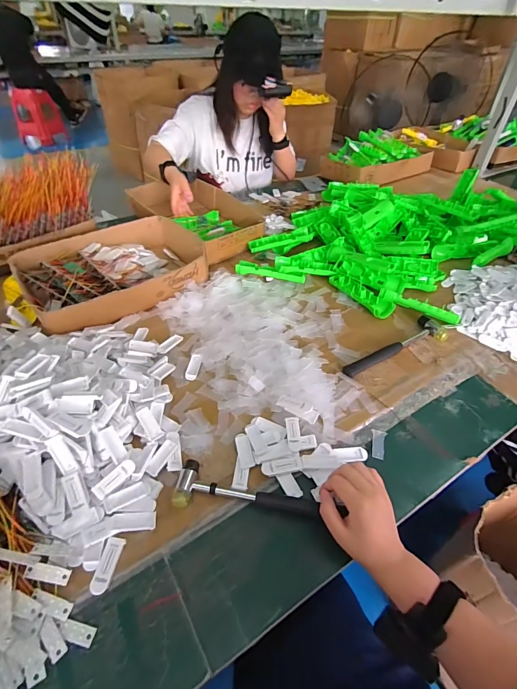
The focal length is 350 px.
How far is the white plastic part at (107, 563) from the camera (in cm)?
41.6
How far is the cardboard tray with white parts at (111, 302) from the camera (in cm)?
78.9
